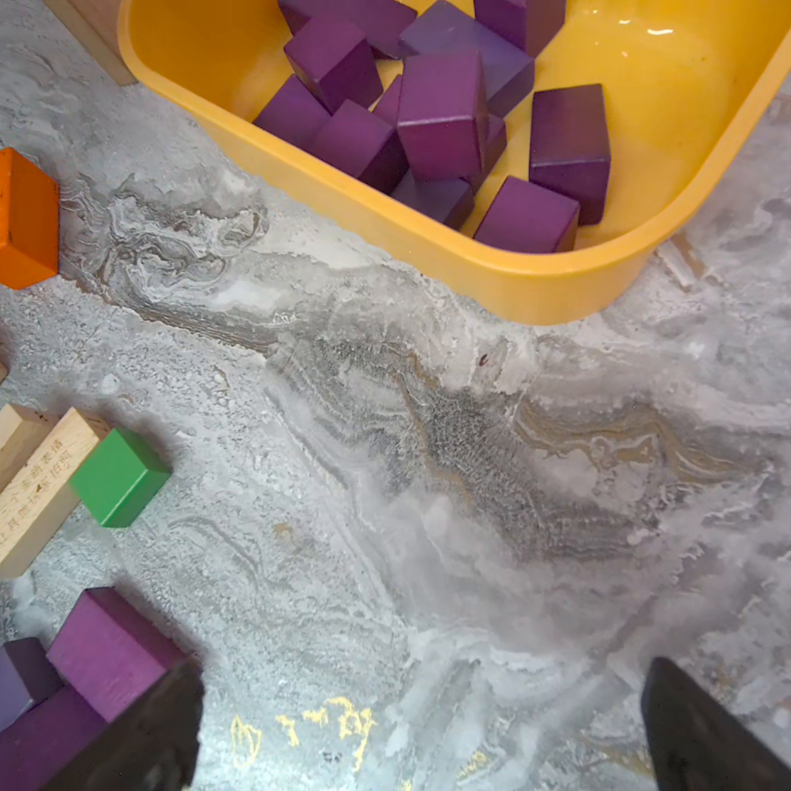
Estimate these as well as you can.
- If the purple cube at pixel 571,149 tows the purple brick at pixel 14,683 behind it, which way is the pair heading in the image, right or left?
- Right.
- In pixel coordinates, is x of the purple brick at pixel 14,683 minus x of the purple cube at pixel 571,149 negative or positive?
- Negative.
